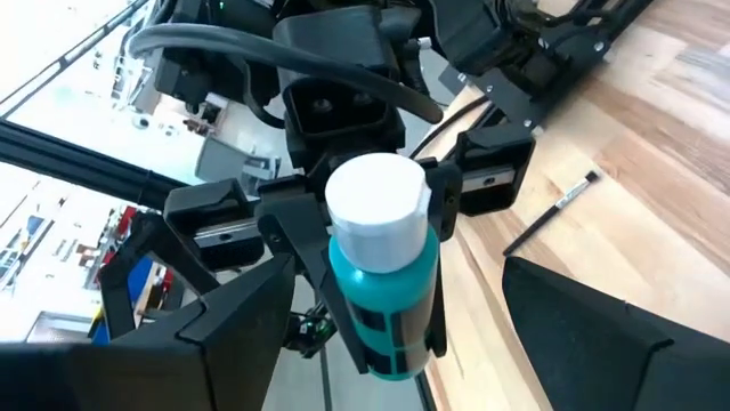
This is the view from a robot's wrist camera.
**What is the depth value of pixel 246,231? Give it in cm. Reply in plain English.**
From where the picture was taken, pixel 246,231 is about 18.9 centimetres away.

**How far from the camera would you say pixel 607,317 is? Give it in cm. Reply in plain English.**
Pixel 607,317 appears at a camera distance of 6.8 centimetres.

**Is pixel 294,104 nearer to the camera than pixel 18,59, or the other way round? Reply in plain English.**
The nearer to the camera, of pixel 18,59 and pixel 294,104, is pixel 294,104.

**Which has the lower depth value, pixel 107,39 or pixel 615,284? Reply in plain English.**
Checking pixel 107,39 against pixel 615,284, the one with less depth is pixel 615,284.

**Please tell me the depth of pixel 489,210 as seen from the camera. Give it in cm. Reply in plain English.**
In this image, the depth of pixel 489,210 is roughly 21.7 centimetres.

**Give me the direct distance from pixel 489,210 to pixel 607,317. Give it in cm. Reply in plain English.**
As the crow flies, pixel 489,210 to pixel 607,317 is 15.3 centimetres.

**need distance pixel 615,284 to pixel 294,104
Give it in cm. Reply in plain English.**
Pixel 615,284 and pixel 294,104 sit about 33.6 centimetres from each other.

